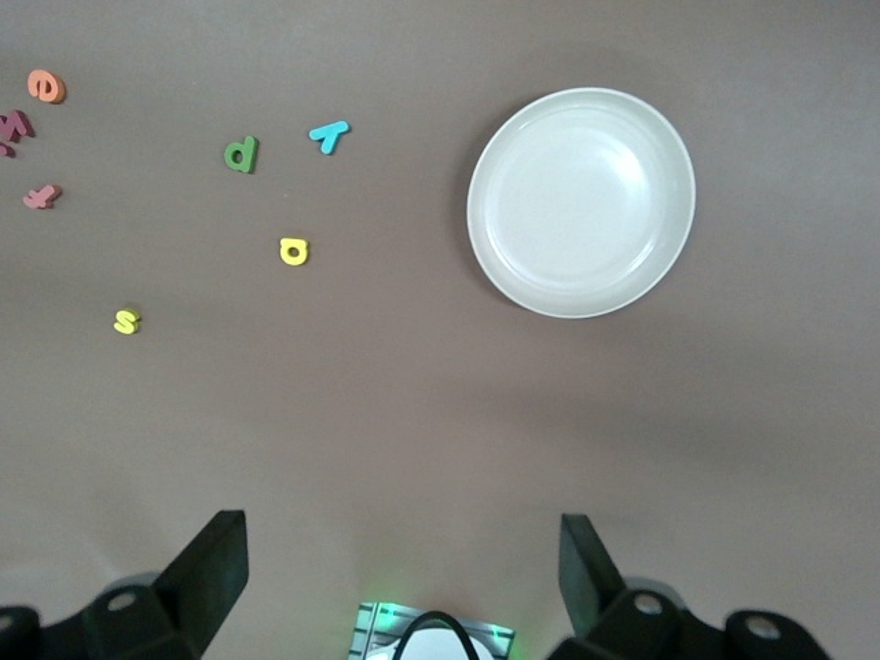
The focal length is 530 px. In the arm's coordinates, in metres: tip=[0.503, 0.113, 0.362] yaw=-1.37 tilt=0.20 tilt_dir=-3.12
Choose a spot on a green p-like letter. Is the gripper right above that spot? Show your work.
Green p-like letter: pixel (239, 154)
Where the gripper would land: (442, 277)
Offset right in the picture ≈ -0.183 m
Offset up in the picture ≈ 0.115 m
Picture right, in the arm's axes = (cos(yaw), sin(yaw)) = (cos(-1.37), sin(-1.37)) = (0.199, -0.980)
Picture up, in the arm's axes = (-sin(yaw), cos(yaw)) = (0.980, 0.199)
Move = offset right * picture right + offset up * picture up = -0.183 * (0.199, -0.980) + 0.115 * (0.980, 0.199) = (0.076, 0.202) m
New position = tip + move = (0.503, 0.113) + (0.076, 0.202) = (0.579, 0.315) m
Length of the move = sqrt(0.076^2 + 0.202^2) = 0.216 m
Lined up (within 0.02 m)? 0.216 >= 0.02, so no
